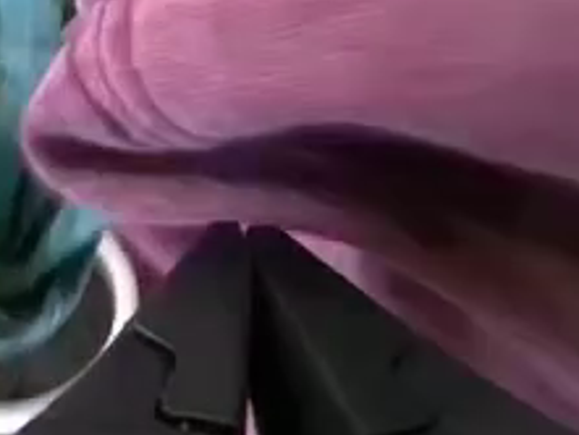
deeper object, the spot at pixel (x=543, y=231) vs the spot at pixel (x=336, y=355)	spot at pixel (x=543, y=231)
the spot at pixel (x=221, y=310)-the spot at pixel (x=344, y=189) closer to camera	spot at pixel (x=221, y=310)
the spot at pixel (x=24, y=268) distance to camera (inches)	10.2
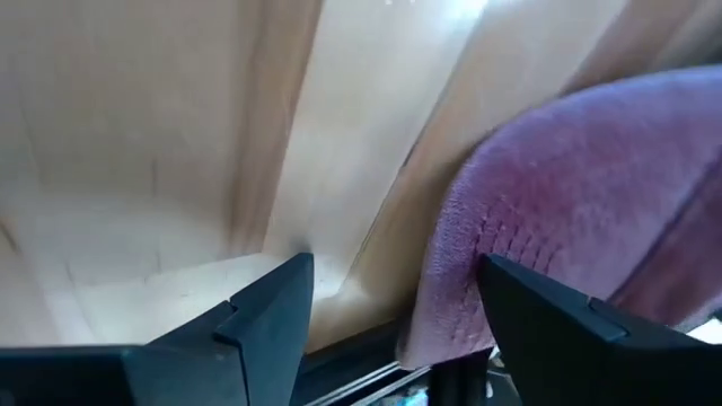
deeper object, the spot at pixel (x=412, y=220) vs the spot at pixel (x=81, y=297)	spot at pixel (x=412, y=220)
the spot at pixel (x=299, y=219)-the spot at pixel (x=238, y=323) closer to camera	spot at pixel (x=238, y=323)
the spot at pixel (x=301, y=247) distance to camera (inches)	4.0
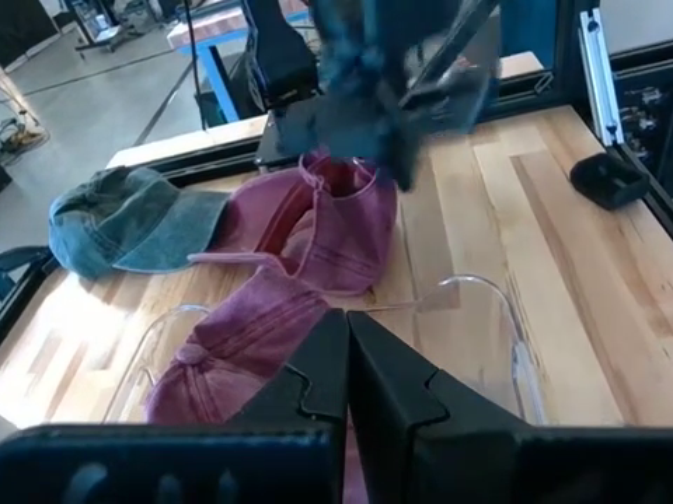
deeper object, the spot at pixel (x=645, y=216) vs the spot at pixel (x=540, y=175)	spot at pixel (x=540, y=175)
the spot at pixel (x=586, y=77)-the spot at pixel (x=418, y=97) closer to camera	spot at pixel (x=418, y=97)
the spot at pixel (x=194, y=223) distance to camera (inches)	22.0
